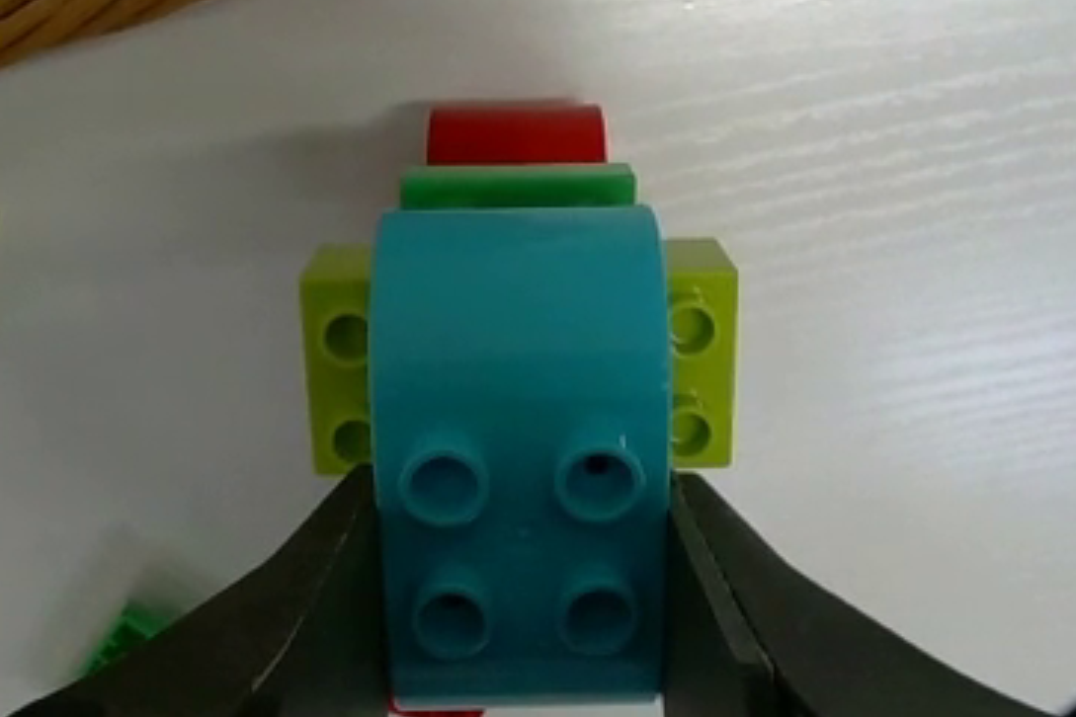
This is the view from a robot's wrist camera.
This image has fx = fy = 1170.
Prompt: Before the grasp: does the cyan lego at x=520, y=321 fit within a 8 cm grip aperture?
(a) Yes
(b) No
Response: a

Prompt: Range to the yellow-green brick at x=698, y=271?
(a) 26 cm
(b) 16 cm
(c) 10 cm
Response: b

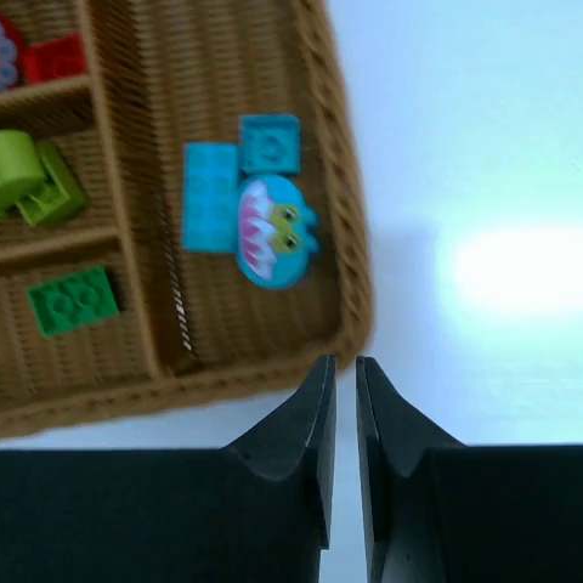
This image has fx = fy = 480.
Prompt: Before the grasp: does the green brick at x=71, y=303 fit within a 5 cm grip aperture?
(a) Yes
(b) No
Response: a

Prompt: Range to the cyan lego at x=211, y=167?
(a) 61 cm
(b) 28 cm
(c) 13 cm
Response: b

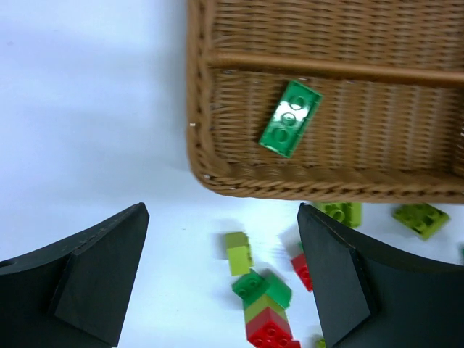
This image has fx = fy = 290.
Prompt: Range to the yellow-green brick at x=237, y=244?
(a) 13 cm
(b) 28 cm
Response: b

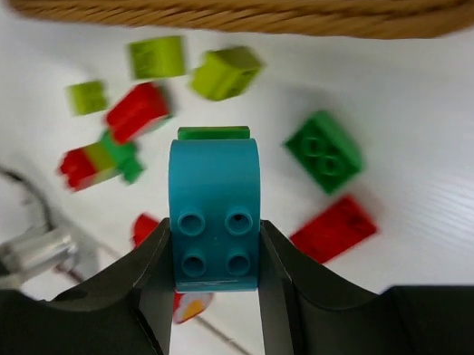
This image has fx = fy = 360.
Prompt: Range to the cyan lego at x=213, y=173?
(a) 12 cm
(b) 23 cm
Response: a

